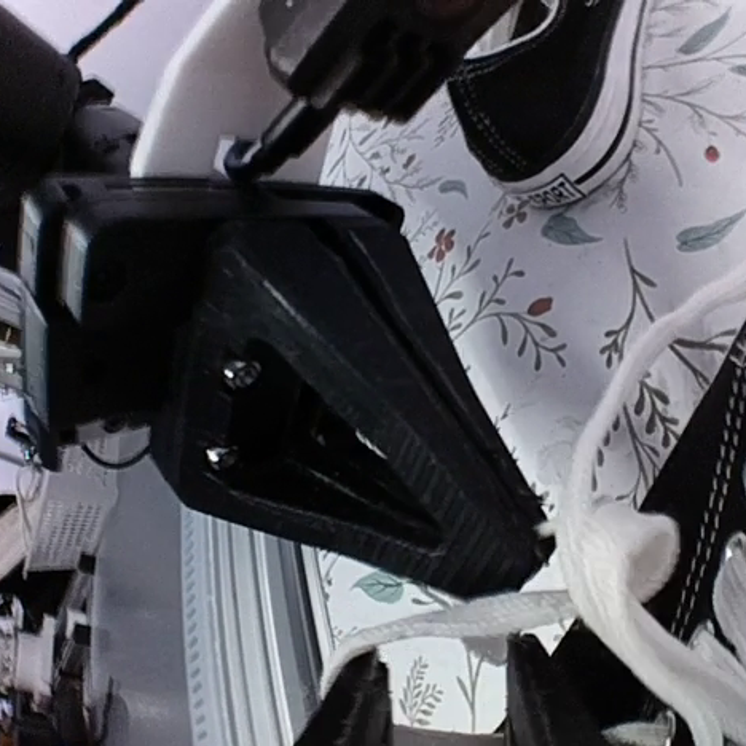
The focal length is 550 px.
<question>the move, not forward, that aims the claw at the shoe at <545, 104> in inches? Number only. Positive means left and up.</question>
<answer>[-1, 4]</answer>
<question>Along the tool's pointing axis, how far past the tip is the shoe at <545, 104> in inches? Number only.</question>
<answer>5</answer>
